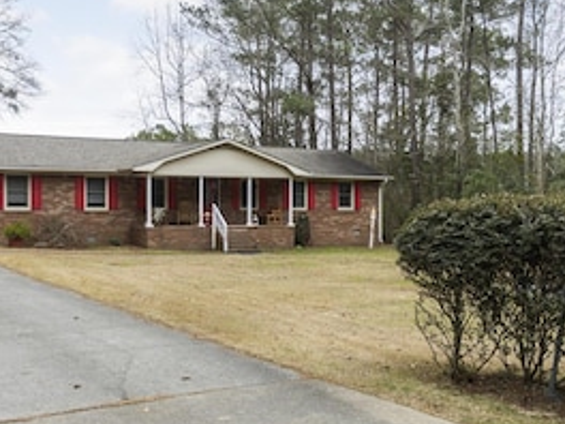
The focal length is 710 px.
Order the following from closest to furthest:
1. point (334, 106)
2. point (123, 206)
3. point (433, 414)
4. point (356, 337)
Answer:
point (433, 414) < point (356, 337) < point (123, 206) < point (334, 106)

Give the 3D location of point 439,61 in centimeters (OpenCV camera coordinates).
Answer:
(689, -656, 3018)

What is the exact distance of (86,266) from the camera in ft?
53.6

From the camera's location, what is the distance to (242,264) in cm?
1810

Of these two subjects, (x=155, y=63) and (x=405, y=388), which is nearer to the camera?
(x=405, y=388)

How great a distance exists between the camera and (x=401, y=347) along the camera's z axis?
7320mm

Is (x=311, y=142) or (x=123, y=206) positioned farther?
(x=311, y=142)

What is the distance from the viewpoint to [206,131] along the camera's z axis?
3793cm

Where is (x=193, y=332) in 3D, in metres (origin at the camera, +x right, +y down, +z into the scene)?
(-0.95, 1.33, 7.93)

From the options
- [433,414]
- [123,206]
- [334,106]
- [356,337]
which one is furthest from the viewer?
[334,106]

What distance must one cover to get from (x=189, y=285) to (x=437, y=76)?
815 inches

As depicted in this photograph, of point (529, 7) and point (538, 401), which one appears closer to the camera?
point (538, 401)

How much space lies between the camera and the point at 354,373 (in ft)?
19.9

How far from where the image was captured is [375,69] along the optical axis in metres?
32.2

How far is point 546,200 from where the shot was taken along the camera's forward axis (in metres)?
5.07

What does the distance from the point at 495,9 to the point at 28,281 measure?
22594mm

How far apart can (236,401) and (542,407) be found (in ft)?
7.46

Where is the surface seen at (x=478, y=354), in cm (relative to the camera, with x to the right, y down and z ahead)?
(181, 131, 634)

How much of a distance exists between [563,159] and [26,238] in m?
20.7

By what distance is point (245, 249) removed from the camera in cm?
2309

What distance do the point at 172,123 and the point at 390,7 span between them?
14.0 meters

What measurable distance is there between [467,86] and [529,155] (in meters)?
3.88

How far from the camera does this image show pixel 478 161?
1126 inches
